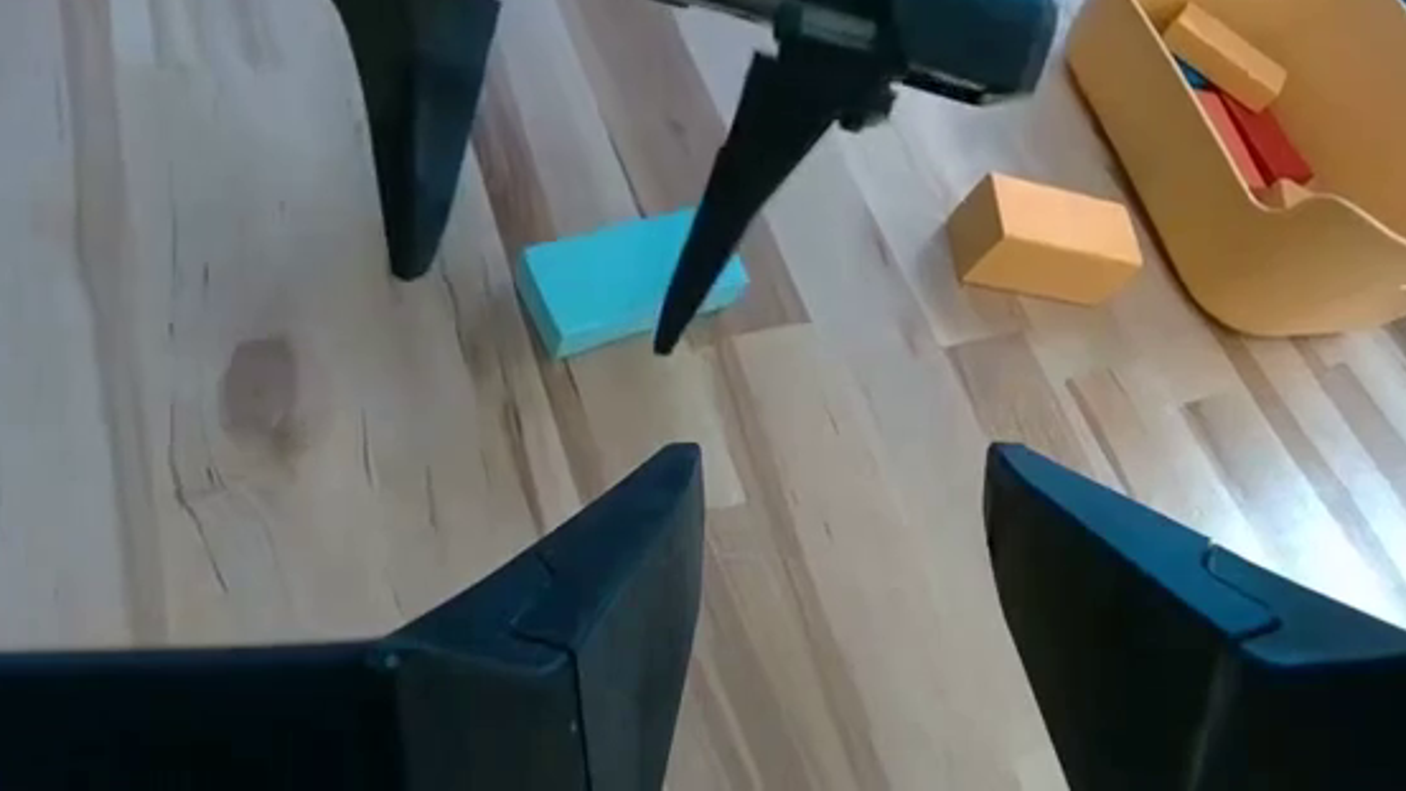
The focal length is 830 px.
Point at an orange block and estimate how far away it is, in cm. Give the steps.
Pixel: (1046, 235)
Opposite edges: (947, 222), (1141, 259)
Size in pixels = sqrt((1141 - 947)^2 + (259 - 222)^2) = 197 px
Physical size: about 7.0 cm
Distance = focal length * physical size / size in pixels = 830 * 7.0 / 197 = 29.5 cm
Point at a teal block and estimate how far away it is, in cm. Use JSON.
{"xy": [629, 288], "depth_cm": 22.7}
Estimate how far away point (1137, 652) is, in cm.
6.9
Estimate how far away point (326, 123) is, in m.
0.241
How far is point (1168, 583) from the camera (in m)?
0.067
